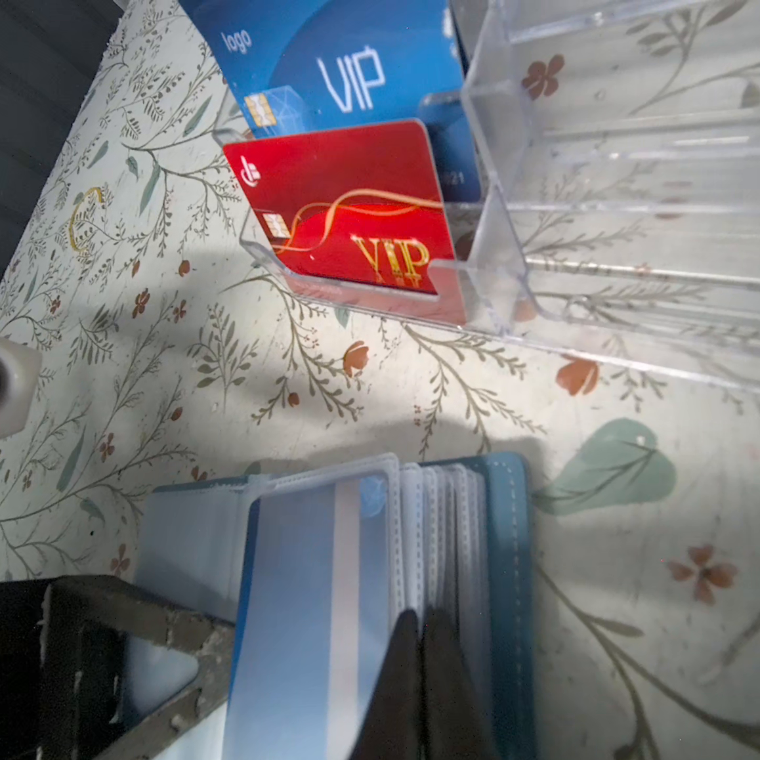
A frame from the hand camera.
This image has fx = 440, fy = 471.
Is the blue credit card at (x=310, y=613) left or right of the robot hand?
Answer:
Should be left.
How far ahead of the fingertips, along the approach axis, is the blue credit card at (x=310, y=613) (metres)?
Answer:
The blue credit card at (x=310, y=613): 0.011 m.
